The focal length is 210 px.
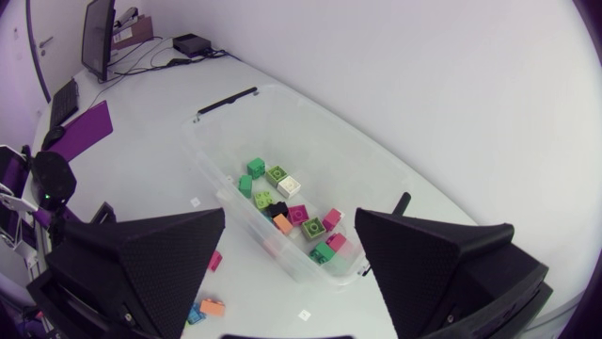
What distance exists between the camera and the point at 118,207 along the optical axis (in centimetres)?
32.8

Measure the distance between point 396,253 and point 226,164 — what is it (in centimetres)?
34.2

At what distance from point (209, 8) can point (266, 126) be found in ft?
2.788

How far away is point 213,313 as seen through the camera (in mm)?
228

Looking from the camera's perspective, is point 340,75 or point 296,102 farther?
point 340,75

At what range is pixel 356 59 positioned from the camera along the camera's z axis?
1.657ft

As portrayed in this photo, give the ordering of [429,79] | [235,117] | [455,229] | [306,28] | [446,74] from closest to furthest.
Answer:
1. [455,229]
2. [235,117]
3. [446,74]
4. [429,79]
5. [306,28]

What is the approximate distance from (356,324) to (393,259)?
314 millimetres

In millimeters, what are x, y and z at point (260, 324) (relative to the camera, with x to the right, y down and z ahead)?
(-49, 252, 252)

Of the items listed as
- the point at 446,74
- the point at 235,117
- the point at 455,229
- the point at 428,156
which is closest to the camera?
the point at 455,229

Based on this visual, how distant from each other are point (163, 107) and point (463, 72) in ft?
2.618

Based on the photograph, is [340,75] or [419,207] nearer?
[419,207]

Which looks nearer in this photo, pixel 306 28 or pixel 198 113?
pixel 198 113

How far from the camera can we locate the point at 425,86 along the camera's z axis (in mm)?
412

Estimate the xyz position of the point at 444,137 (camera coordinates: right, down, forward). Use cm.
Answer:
(37.7, -5.4, 43.2)

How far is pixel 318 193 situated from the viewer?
38.7 centimetres

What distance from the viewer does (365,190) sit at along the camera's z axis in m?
0.309

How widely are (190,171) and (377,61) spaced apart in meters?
0.512

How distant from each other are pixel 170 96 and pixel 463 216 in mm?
950

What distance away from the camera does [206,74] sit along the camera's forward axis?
2.324 feet

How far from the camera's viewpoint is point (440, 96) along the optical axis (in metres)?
0.396

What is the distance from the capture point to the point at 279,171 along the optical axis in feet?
1.417

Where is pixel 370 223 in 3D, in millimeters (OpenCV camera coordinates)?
(34, 29, 87)
